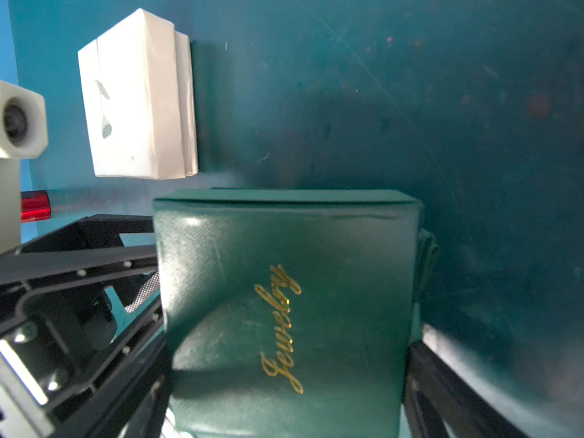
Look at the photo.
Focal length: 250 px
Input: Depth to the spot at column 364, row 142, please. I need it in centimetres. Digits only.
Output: 11.1
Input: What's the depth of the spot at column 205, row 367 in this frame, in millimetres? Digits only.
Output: 81
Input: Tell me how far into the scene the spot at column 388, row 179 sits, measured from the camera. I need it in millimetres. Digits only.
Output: 108
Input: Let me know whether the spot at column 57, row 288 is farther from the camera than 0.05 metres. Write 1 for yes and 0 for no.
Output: 1
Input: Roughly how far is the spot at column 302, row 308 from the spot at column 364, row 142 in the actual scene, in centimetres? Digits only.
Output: 7.3
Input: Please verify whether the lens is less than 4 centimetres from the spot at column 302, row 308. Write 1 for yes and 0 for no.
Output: 0
